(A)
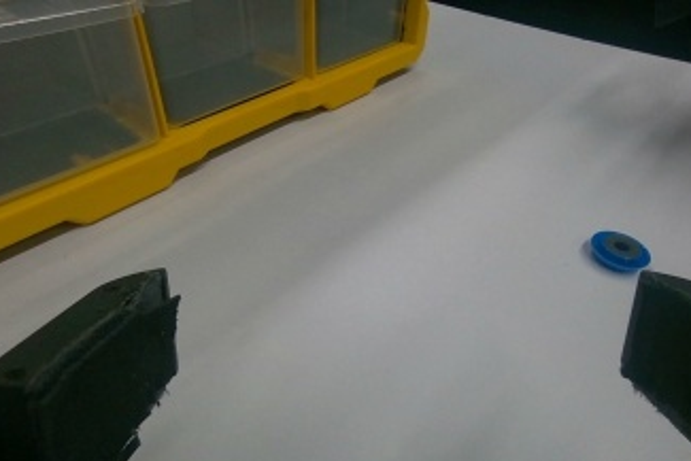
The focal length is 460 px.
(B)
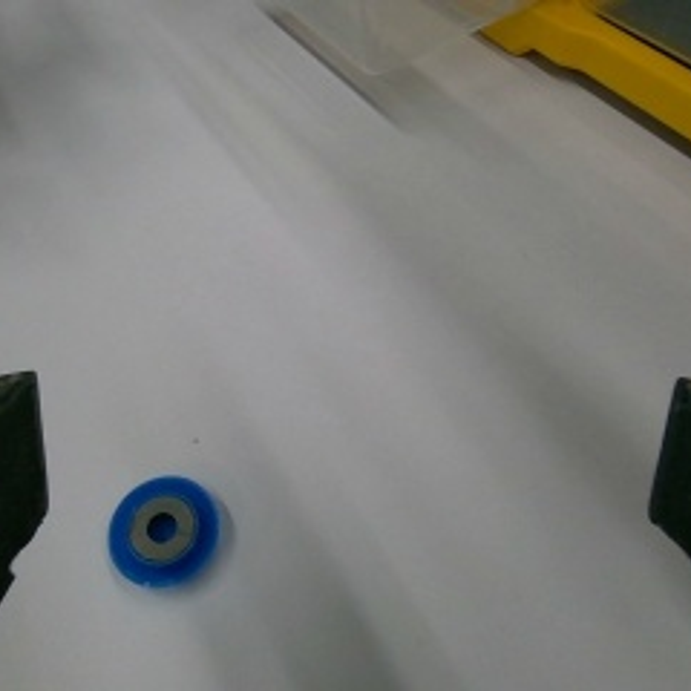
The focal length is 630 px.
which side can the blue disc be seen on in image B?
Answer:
Left.
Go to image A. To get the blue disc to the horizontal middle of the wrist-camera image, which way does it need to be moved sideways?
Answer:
Left.
